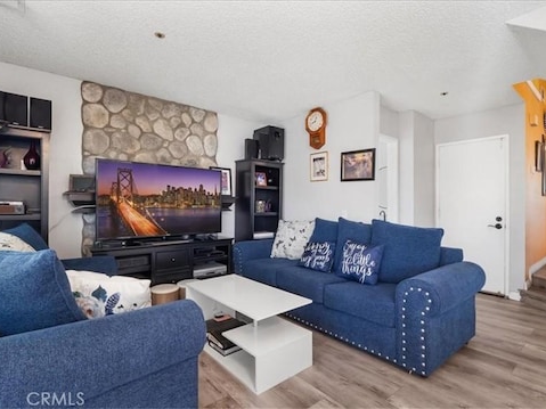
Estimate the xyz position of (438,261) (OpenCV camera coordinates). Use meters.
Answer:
(1.34, 0.46, 2.49)

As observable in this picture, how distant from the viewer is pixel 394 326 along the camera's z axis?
206cm

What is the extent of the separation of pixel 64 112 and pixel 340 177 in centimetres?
305

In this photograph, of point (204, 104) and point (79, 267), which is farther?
point (204, 104)

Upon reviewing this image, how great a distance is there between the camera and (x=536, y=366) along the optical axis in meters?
2.09

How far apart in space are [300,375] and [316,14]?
234cm

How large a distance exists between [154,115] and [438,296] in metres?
3.43

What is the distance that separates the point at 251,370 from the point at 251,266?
4.65 ft

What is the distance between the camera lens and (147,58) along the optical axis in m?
2.68

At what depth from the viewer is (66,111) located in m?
3.15

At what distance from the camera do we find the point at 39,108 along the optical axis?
273 centimetres

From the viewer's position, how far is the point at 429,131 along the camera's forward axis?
14.3 feet

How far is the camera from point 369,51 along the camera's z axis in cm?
250

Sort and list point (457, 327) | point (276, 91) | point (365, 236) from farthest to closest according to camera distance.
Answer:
point (276, 91) > point (365, 236) > point (457, 327)

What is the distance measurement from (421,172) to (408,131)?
58cm

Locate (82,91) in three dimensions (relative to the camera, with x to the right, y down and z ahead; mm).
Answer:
(-1971, -1170, 3223)

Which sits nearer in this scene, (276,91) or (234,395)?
(234,395)

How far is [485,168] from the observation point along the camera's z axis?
393 centimetres

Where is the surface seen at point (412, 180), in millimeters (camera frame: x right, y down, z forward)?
(1840, -316, 4064)

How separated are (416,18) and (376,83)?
1.15m

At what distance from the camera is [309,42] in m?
2.36

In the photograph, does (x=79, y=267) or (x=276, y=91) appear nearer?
(x=79, y=267)

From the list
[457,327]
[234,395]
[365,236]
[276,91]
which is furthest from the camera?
[276,91]
